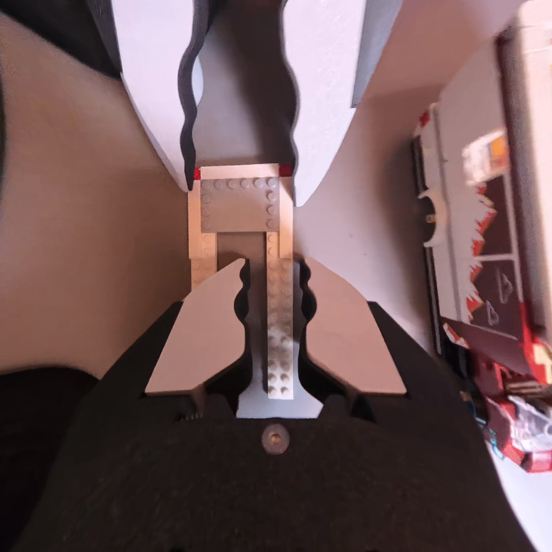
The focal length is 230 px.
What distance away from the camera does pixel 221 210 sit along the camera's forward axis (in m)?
0.15

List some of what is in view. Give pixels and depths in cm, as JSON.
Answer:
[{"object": "plate", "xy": [239, 206], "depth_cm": 14.5}]

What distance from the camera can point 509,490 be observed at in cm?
14.4

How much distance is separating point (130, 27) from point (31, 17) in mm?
126

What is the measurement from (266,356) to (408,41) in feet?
0.70

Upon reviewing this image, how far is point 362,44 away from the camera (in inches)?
3.23

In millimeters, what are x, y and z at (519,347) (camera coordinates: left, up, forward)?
(-91, -27, 87)

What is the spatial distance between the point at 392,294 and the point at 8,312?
25.5 cm

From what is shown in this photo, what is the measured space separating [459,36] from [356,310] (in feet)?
0.60

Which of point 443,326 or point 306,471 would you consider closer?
point 306,471

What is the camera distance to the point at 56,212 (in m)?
0.15

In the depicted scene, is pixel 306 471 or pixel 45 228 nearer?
pixel 306 471

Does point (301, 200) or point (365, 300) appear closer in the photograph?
point (365, 300)

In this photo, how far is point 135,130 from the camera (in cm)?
15.0

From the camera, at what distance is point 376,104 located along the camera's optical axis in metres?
0.14

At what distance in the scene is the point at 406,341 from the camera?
0.252 ft

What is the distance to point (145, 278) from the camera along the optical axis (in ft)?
0.50

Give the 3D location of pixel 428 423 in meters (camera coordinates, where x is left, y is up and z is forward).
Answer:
(-0.037, -0.036, 0.056)
